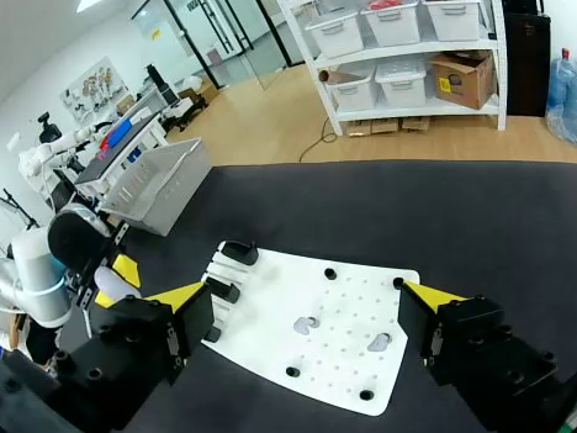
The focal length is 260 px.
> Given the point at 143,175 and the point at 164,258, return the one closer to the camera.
The point at 164,258, by the look of it.
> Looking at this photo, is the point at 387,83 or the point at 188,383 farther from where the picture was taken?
The point at 387,83, I'd say.
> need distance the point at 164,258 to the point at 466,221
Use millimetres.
approx 510 mm
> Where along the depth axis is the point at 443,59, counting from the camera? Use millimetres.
Looks like 1074 mm.
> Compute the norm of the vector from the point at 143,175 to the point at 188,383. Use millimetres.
I get 659 mm.
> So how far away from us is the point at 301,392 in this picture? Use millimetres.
It's roughly 224 mm from the lens.
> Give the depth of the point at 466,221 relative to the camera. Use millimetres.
That's 258 mm.
